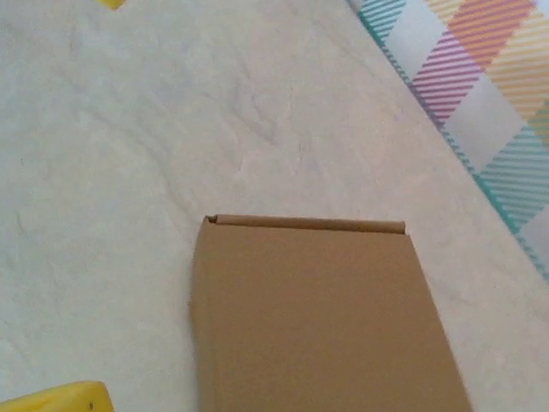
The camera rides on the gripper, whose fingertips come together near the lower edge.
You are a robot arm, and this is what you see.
Q1. Relative to my fingertips, how far to the side is the paper box near (326, 371)?
A1. 0.5 centimetres to the left

Q2. Project the fingertip-to-paper box near (326, 371) vector onto the approach axis: how long is it?
A2. 13.5 centimetres

